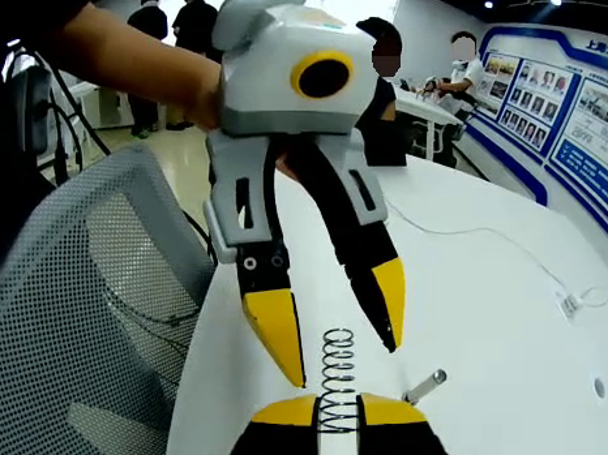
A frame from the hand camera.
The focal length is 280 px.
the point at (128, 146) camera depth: 8.3 inches.
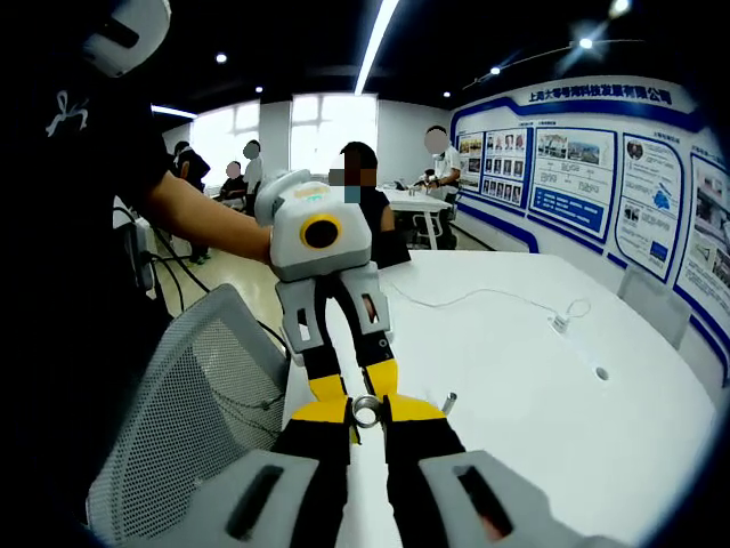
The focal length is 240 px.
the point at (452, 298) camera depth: 22.5 inches.
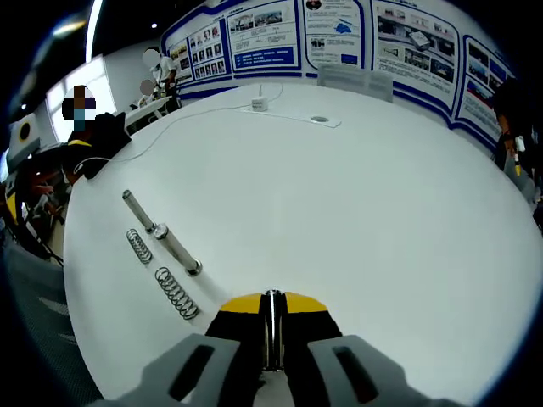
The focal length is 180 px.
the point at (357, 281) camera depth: 5.0 inches.
